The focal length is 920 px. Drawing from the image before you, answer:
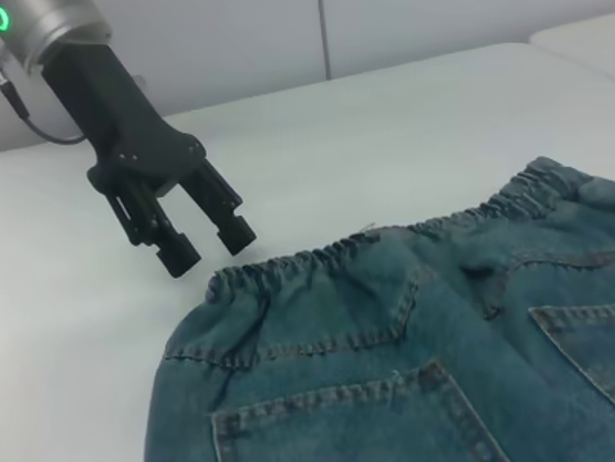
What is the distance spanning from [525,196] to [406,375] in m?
0.188

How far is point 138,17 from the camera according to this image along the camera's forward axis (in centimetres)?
81.9

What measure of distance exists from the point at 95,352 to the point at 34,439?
7.3 cm

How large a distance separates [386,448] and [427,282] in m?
0.114

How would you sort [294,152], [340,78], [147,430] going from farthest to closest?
[340,78] > [294,152] > [147,430]

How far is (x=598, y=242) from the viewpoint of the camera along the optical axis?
54.4 centimetres

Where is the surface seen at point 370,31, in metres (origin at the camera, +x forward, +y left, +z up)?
(0.887, -0.060, 0.189)

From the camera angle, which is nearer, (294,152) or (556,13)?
(294,152)

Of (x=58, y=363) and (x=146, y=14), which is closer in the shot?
(x=58, y=363)

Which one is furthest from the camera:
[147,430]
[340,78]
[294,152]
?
[340,78]

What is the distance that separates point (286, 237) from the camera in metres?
0.606

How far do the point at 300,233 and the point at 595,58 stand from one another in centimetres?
38.4

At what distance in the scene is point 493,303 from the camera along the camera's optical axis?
0.502 meters

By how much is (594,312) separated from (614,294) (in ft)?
0.071

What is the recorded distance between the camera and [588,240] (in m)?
0.547

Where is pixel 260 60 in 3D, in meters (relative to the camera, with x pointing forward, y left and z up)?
(0.868, 0.044, 0.159)

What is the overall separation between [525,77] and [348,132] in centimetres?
17.8

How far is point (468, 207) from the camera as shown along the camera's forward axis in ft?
2.007

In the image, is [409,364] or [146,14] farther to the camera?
[146,14]

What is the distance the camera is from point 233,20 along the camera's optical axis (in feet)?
2.769

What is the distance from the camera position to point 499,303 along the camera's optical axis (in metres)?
0.501

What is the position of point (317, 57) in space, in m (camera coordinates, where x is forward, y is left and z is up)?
(0.883, -0.009, 0.165)

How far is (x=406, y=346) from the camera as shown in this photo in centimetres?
47.6
